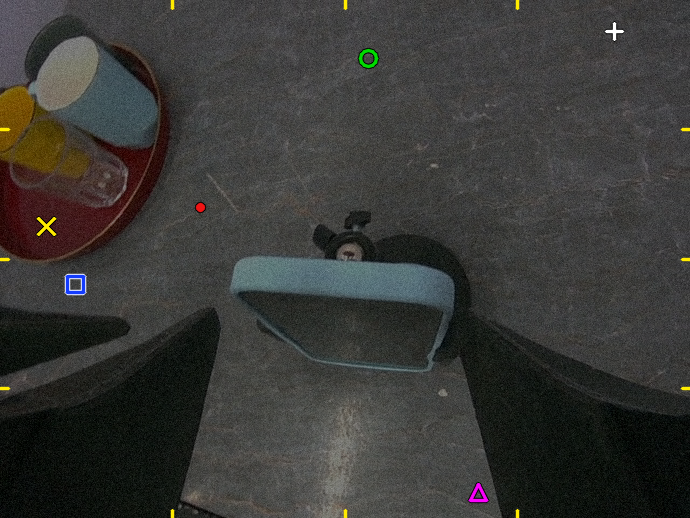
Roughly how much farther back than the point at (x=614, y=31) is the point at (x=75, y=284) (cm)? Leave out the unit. 14.0
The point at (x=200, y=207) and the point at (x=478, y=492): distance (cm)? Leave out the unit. 38.5
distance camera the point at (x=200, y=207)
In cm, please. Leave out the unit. 47.2
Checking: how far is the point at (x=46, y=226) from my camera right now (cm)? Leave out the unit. 54.4
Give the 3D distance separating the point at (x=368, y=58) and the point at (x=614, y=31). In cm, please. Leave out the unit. 22.7
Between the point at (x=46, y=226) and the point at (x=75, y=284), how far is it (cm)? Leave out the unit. 10.2
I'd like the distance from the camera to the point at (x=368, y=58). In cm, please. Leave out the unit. 44.5
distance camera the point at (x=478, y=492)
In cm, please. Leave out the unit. 32.3
